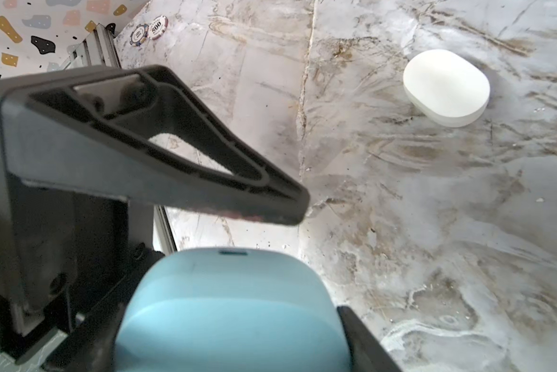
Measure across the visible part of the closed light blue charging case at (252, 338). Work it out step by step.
Actual size ≈ 5.4 cm
Opposite edges: (117, 333), (347, 342)
Apparent size = √((347 - 117)² + (342 - 333)²) = 230 px
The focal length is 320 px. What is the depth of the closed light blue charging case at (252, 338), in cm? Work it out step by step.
Distance = focal length × actual size / apparent size = 320 × 5.4 / 230 = 7.5 cm
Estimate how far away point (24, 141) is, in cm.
8.2
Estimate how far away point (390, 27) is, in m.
0.29
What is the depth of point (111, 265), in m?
0.14
